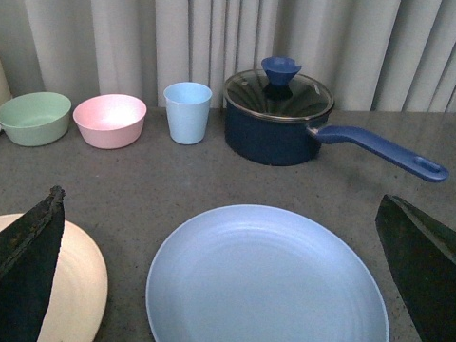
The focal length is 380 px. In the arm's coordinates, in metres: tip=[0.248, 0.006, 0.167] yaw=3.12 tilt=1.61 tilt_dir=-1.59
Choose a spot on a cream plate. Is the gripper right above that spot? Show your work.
Cream plate: at (77, 273)
Where the gripper would land: below the image
Error right in the image ~ -0.126 m
Error up in the image ~ 0.188 m
Image right, in the arm's axes = (cos(yaw), sin(yaw)) = (cos(3.12), sin(3.12)) = (-1.000, 0.022)
Image up, in the arm's axes = (-sin(yaw), cos(yaw)) = (-0.022, -1.000)
Move = error right * image right + error up * image up = -0.126 * (-1.000, 0.022) + 0.188 * (-0.022, -1.000) = (0.122, -0.191) m
New position = tip + move = (0.248, 0.006) + (0.122, -0.191) = (0.370, -0.185) m
Length of the move = sqrt(0.122**2 + (-0.191)**2) = 0.227 m
Lined up (within 0.02 m)? 0.227 >= 0.02, so no
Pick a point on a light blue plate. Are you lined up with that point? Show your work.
Light blue plate: at (262, 277)
Where the gripper would land: below the image
Error right in the image ~ 0.065 m
Error up in the image ~ 0.195 m
Image right, in the arm's axes = (cos(yaw), sin(yaw)) = (cos(3.12), sin(3.12)) = (-1.000, 0.022)
Image up, in the arm's axes = (-sin(yaw), cos(yaw)) = (-0.022, -1.000)
Move = error right * image right + error up * image up = 0.065 * (-1.000, 0.022) + 0.195 * (-0.022, -1.000) = (-0.069, -0.194) m
New position = tip + move = (0.248, 0.006) + (-0.069, -0.194) = (0.179, -0.188) m
Length of the move = sqrt((-0.069)**2 + (-0.194)**2) = 0.206 m
Lined up (within 0.02 m)? 0.206 >= 0.02, so no
